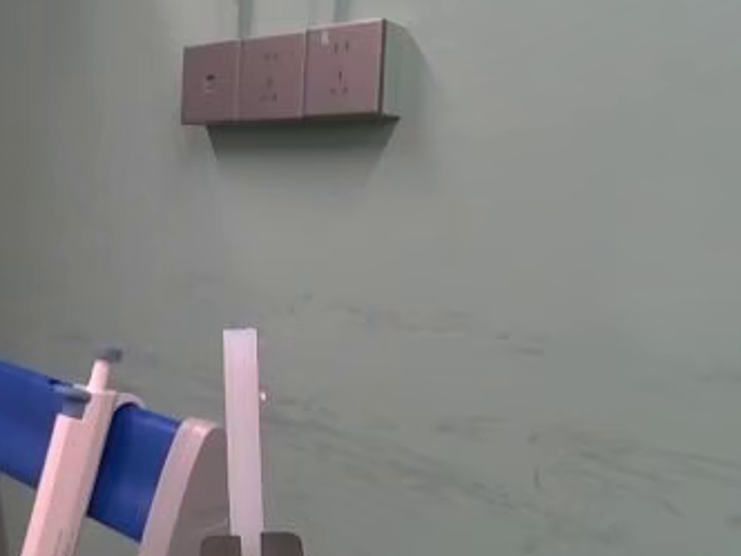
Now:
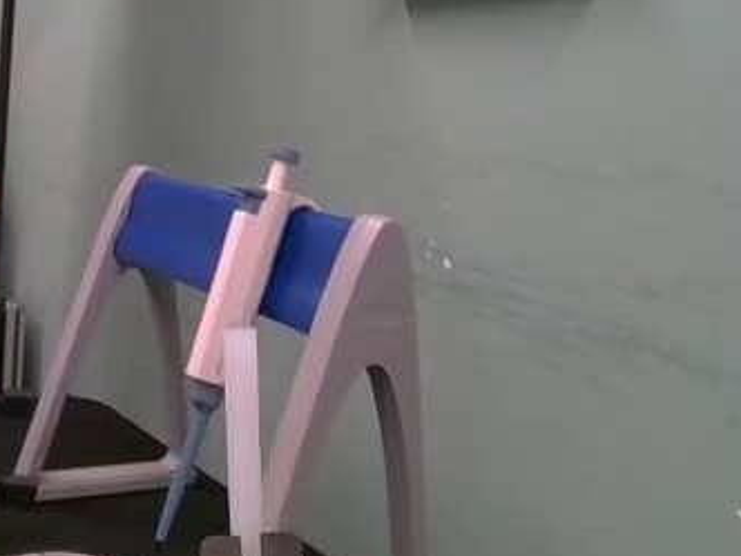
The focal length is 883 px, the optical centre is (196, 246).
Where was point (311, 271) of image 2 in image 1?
[138, 474]
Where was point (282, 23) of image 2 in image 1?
[91, 154]
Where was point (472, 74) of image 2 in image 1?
[276, 216]
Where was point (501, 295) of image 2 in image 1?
[315, 429]
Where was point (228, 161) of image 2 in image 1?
[42, 288]
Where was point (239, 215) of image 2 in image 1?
[63, 420]
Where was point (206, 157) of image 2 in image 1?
[18, 282]
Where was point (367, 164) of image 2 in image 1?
[181, 297]
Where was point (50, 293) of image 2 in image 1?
out of view
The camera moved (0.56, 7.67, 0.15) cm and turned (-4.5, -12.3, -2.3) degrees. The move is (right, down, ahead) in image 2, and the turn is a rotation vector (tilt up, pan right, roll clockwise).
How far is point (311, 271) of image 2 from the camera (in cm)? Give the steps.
Match in image 1: (138, 474)
Lens distortion: small
With the camera's turn undone = (138, 474) rotated by (4.5, 12.3, 2.3) degrees = (320, 404)
Disparity in y = 404 - 271 = 133 px
Pixels from centre = 404 - 246 = 158 px
Depth = (focal length * move down - pixels from centre * move ahead) / disparity = (883 * 7.67 - 158 * 0.15) / 133 = (6772.61 - 23.7) / 133 = 6748.91 / 133 = 50.7 cm
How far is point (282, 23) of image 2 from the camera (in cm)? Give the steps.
Match in image 1: (91, 154)
Lens distortion: small
With the camera's turn undone = (91, 154) rotated by (4.5, 12.3, 2.3) degrees = (286, 83)
Disparity in y = 83 - 23 = 60 px
Pixels from centre = 83 - 246 = -163 px
Depth = (focal length * move down - pixels from centre * move ahead) / disparity = (883 * 7.67 - (-163) * 0.15) / 60 = (6772.61 - (-24.45)) / 60 = 6797.06 / 60 = 113.3 cm
